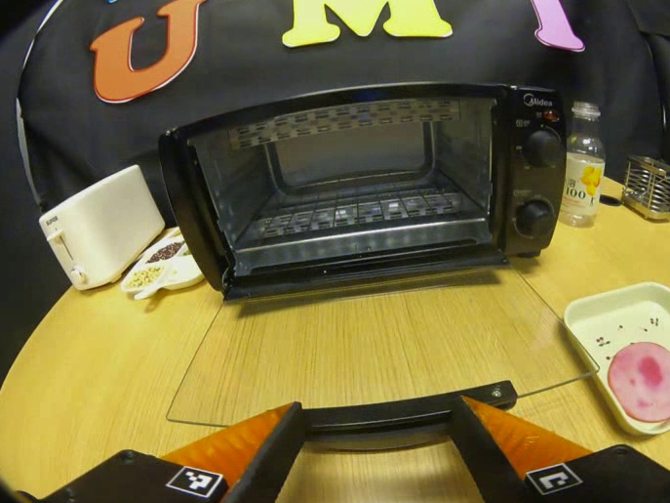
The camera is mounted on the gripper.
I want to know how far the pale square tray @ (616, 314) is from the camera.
approximately 6.8in
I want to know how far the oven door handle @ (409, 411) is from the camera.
approximately 5.3in
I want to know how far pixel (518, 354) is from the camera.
approximately 7.0in
